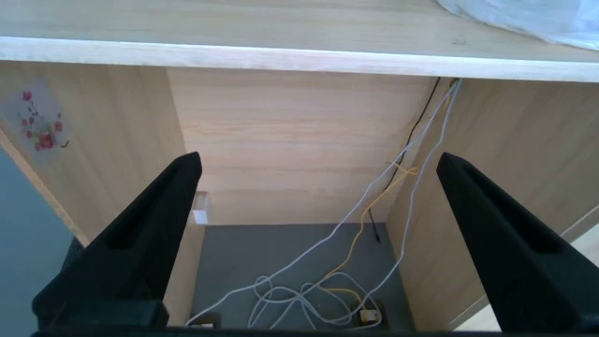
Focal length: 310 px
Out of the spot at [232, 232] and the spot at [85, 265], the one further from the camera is the spot at [232, 232].
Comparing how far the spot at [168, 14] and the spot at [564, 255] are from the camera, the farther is the spot at [168, 14].
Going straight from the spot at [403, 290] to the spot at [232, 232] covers 0.655 meters.
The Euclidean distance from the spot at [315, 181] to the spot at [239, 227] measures 0.367 meters.
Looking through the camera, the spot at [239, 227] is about 1.216 meters away.
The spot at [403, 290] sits 1.105 meters from the camera.
